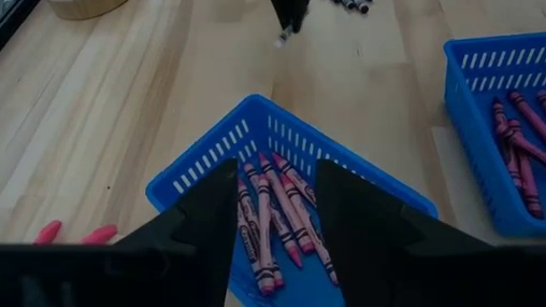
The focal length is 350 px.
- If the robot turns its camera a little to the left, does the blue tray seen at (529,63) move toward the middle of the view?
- No
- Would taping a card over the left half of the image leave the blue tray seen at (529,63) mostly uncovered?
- Yes
